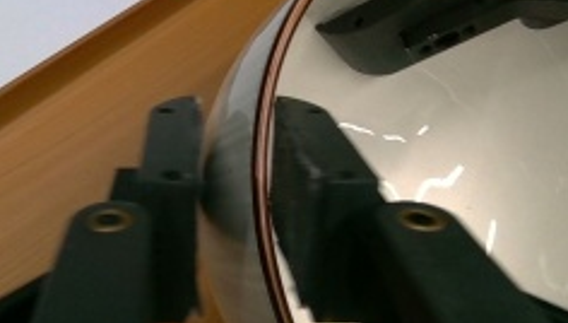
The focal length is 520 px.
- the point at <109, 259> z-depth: 6.2 cm
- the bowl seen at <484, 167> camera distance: 17.7 cm
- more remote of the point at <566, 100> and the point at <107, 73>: the point at <107, 73>
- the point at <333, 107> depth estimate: 15.6 cm
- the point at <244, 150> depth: 9.0 cm
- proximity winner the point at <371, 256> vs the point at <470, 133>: the point at <371, 256>
